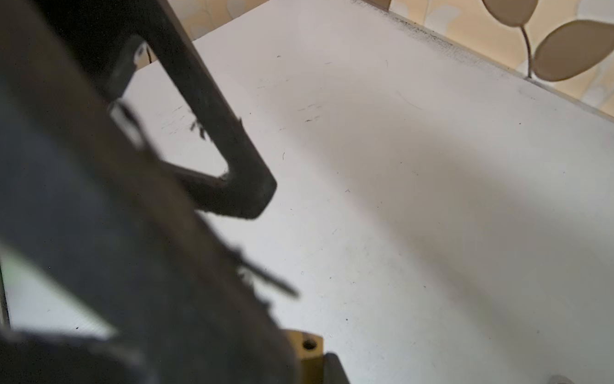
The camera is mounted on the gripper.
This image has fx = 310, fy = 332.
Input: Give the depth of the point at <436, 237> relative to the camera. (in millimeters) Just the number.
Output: 348
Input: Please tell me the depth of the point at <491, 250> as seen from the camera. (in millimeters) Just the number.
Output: 337
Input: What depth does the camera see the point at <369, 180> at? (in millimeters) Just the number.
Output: 394
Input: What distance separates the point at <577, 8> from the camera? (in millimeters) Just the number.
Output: 418
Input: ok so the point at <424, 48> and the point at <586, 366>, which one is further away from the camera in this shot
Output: point at <424, 48>
